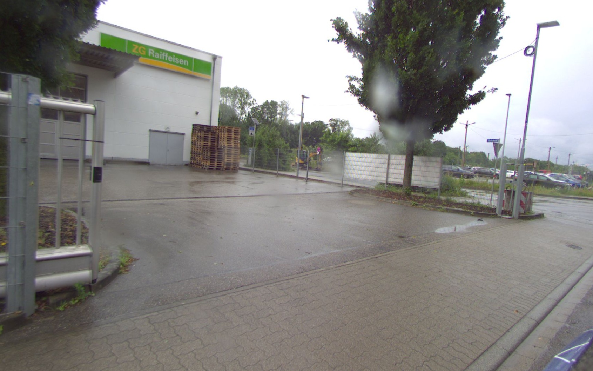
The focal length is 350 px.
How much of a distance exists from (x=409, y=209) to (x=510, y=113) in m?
29.1

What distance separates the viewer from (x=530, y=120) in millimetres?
12381

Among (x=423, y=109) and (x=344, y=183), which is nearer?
(x=423, y=109)

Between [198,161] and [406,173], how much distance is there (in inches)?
570

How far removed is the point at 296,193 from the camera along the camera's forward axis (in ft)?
44.0

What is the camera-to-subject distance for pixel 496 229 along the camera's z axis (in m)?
8.40

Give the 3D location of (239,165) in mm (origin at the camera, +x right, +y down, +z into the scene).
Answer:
(-3981, -1373, 24251)

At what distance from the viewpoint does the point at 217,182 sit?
15207 millimetres

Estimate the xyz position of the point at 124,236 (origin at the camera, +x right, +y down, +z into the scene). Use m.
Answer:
(-2.68, 0.76, 5.34)

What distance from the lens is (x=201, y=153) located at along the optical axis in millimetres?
23082

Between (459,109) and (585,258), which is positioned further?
(459,109)

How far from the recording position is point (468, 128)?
55929 mm

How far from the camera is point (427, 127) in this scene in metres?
13.0

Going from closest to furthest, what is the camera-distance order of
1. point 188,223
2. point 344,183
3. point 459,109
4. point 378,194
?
1. point 188,223
2. point 459,109
3. point 378,194
4. point 344,183

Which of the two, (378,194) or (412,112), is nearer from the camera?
(412,112)

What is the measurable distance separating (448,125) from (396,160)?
9.45 ft

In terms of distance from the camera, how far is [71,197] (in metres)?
8.82

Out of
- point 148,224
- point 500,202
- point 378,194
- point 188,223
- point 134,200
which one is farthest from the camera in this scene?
point 378,194

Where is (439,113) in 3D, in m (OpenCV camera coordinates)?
(5.08, -2.47, 12.52)

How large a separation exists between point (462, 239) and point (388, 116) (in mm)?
7480

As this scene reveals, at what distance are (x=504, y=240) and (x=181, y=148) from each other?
21.6 m

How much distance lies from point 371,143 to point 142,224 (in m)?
37.5

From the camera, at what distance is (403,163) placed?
603 inches
